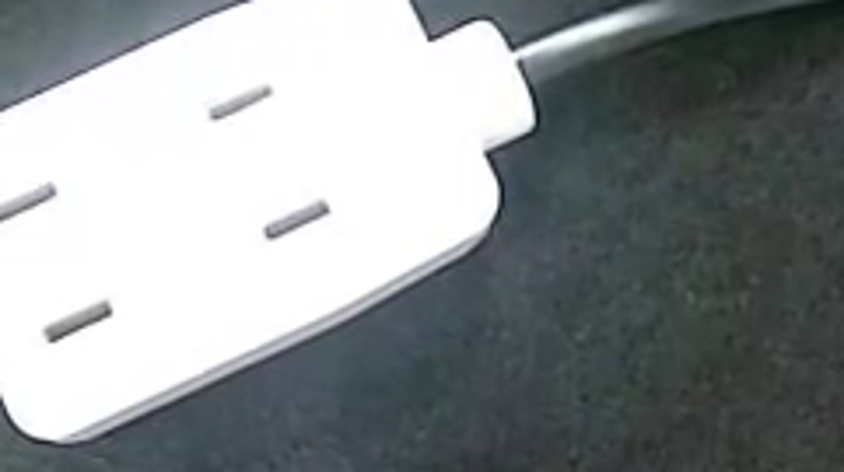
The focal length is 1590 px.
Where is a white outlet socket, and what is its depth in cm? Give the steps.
Position in the image: (215, 201)
Edges: (170, 33), (310, 337)
Apparent size = √((310 - 170)² + (337 - 33)²) = 335 px
Actual size ≈ 3.1 cm
Depth = focal length × actual size / apparent size = 1590 × 3.1 / 335 = 14.7 cm
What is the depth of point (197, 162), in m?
0.143
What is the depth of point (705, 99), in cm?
16.2
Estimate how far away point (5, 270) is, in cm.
14.2
